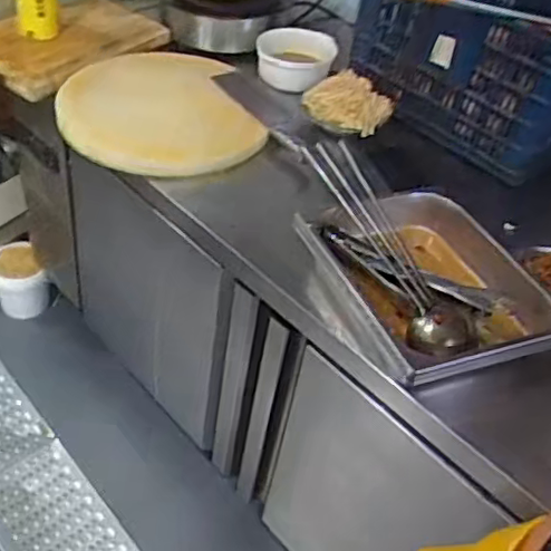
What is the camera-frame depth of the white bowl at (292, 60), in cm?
139.9
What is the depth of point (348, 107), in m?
1.221
